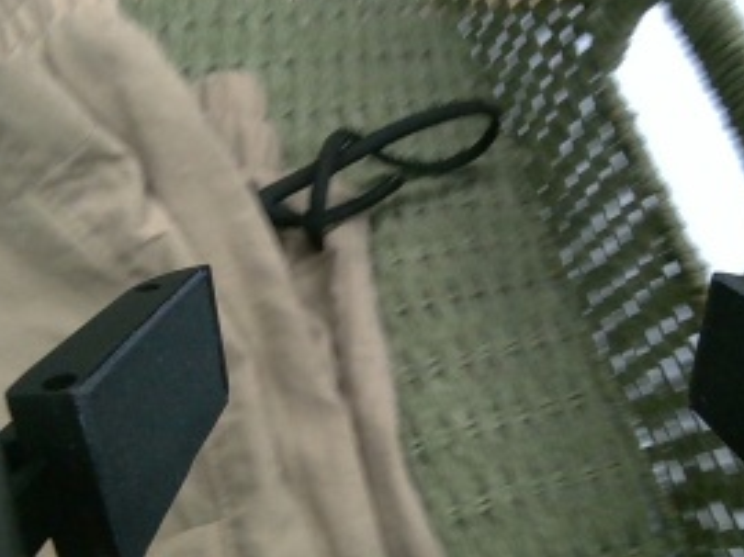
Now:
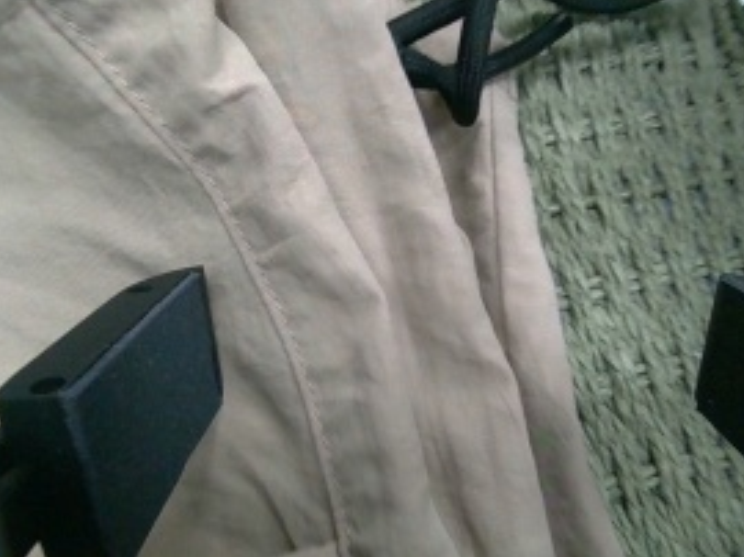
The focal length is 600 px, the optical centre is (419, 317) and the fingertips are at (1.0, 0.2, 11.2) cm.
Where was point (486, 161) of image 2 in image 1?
[341, 275]
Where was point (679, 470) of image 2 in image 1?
[503, 497]
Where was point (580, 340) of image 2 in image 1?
[425, 402]
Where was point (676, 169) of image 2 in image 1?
[488, 277]
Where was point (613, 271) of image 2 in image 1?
[446, 351]
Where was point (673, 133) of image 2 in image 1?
[485, 252]
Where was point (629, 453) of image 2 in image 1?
[465, 486]
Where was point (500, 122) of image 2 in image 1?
[352, 248]
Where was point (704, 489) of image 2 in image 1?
[523, 510]
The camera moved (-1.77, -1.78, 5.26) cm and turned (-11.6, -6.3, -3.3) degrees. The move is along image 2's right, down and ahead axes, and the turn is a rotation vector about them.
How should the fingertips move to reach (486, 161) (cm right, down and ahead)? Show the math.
Same point in image 1: (341, 275)
Lens distortion: small
Corrected for the turn = (341, 275) rotated by (11.6, 6.3, 3.3) degrees = (412, 148)
Parallax in x = 412 − 486 = -74 px
Pixels from centre = 412 − 419 = -7 px
Depth = (focal length × move right − pixels from centre × move ahead) ÷ parallax = (600 × (-1.77) − (-7) × 5.26) ÷ (-74) = (-1062 − (-36.82)) ÷ (-74) = -1025.18 ÷ (-74) = 13.9 cm
Right of the camera = (x − centre x) × depth ÷ focal length = (486 − 419) × 13.9 ÷ 600 = 1.6 cm
Down from the camera = (y − centre y) × depth ÷ focal length = (161 − 317) × 13.9 ÷ 600 = -3.6 cm
Offset = (right, down, depth) − fingertips = (1.6, -3.6, 13.9) − (1.0, 0.2, 11.2) = (0.6, -3.8, 2.7) cm
Would the fingertips close on that exact spot? no
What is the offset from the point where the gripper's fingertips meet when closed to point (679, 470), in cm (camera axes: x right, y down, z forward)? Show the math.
Same point in image 1: (503, 497)
Lens distortion: small
Corrected for the turn = (503, 497) rotated by (11.6, 6.3, 3.3) degrees = (560, 379)
Parallax in x = 560 − 679 = -119 px
Pixels from centre = 560 − 419 = 141 px
Depth = (focal length × move right − pixels from centre × move ahead) ÷ parallax = (600 × (-1.77) − 141 × 5.26) ÷ (-119) = (-1062 − 741.66) ÷ (-119) = -1803.66 ÷ (-119) = 15.2 cm
Right of the camera = (x − centre x) × depth ÷ focal length = (679 − 419) × 15.2 ÷ 600 = 6.6 cm
Down from the camera = (y − centre y) × depth ÷ focal length = (470 − 317) × 15.2 ÷ 600 = 3.9 cm
Offset = (right, down, depth) − fingertips = (6.6, 3.9, 15.2) − (1.0, 0.2, 11.2) = (5.6, 3.7, 4.0) cm
Would the fingertips close on that exact spot? no
